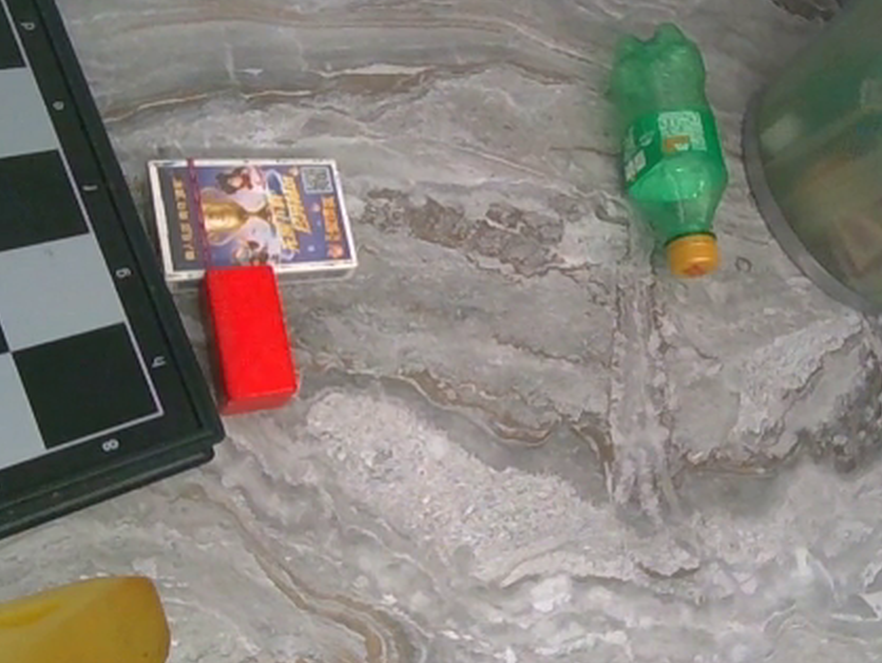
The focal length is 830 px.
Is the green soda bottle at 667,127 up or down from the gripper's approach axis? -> Go down.
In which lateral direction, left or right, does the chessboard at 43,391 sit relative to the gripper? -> For the chessboard at 43,391, it's left.
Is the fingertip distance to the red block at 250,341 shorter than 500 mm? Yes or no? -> Yes
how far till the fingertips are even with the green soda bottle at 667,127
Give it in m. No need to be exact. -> Estimated 0.42 m.
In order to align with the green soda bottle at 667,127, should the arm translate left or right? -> Should be right.
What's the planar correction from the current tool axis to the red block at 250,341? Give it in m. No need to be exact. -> It's 0.14 m left and 0.09 m down in the gripper's frame.
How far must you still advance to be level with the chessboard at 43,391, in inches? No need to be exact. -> 7 in forward.
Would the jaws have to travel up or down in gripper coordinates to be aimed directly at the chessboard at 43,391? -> You'd move down.
